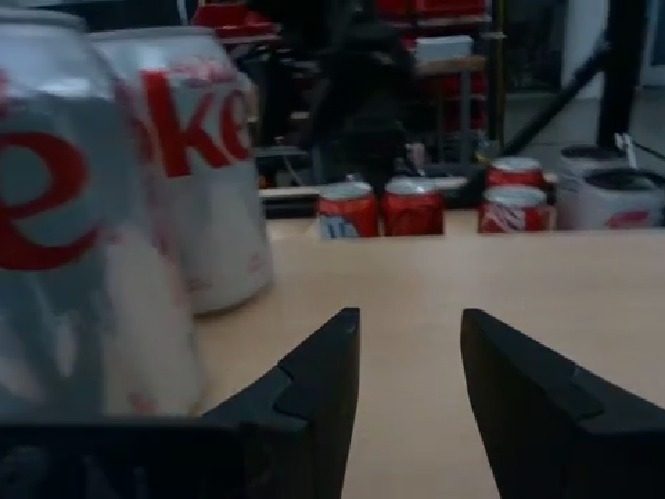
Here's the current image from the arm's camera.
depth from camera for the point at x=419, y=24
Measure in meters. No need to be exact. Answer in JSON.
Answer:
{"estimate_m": 3.06}
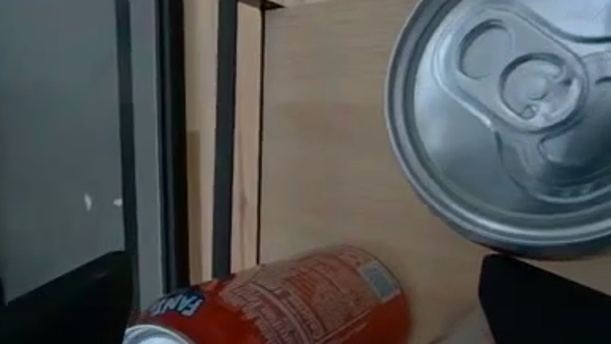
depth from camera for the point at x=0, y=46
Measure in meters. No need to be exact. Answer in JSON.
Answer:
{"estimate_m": 2.16}
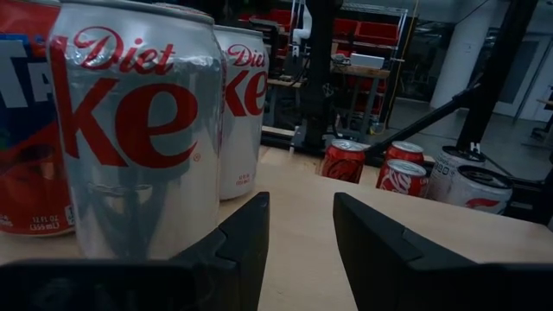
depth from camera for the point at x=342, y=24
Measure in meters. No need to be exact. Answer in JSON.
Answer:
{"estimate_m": 3.21}
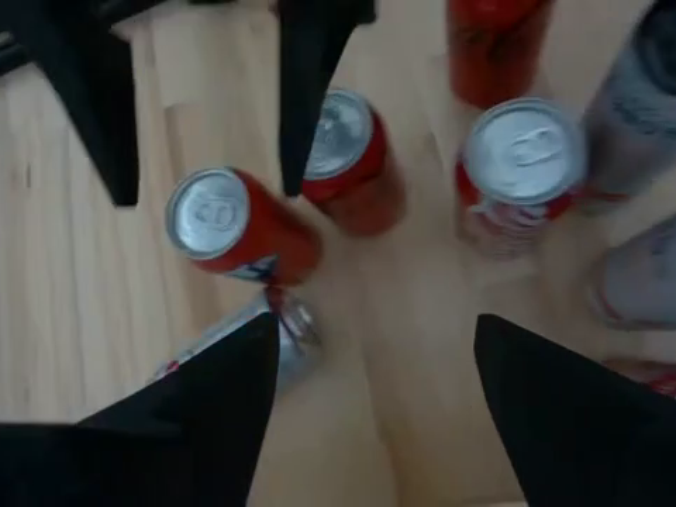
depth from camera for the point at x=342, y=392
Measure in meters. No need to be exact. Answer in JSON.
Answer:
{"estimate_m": 0.34}
